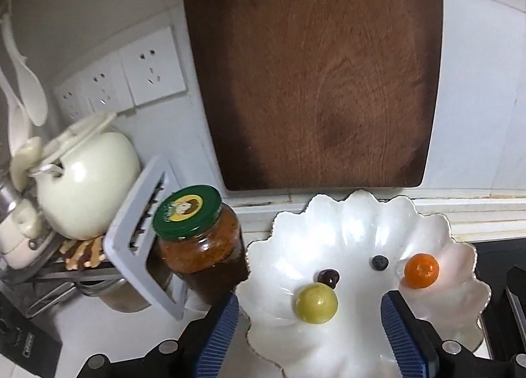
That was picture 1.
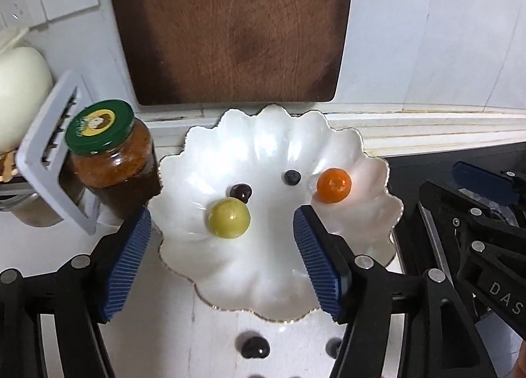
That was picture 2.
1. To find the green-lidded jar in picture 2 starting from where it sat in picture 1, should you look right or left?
Left
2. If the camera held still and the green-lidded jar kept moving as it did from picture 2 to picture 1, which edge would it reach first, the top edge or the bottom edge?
The bottom edge
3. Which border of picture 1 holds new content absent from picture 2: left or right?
Left
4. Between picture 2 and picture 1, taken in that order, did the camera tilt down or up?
Up
